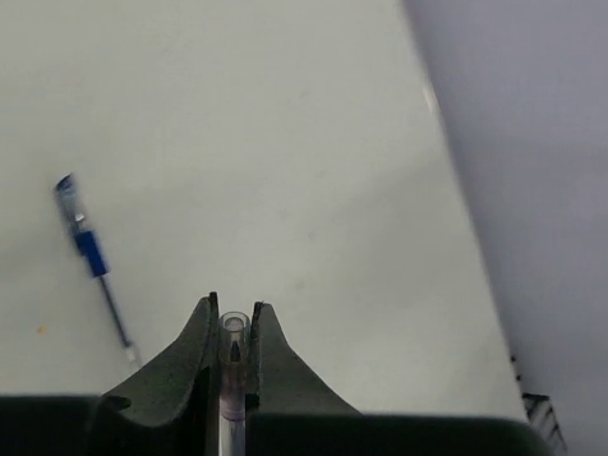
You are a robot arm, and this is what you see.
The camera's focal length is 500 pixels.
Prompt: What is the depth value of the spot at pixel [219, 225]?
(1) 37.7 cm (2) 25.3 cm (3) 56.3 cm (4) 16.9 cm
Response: 1

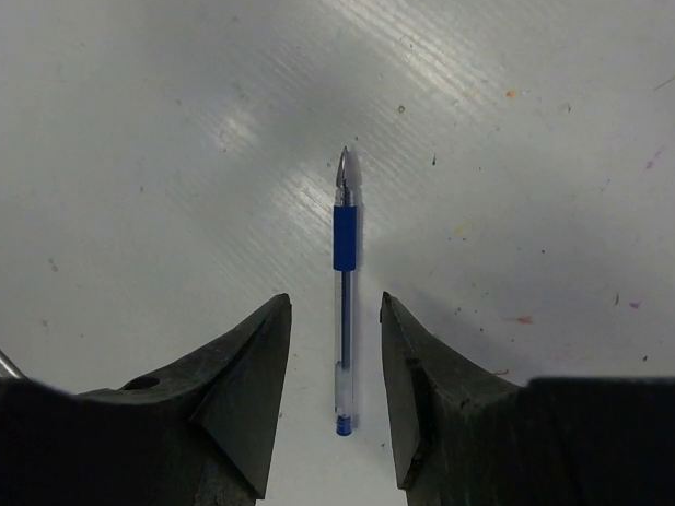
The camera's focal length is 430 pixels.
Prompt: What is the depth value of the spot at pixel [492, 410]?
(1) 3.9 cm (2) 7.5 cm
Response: 1

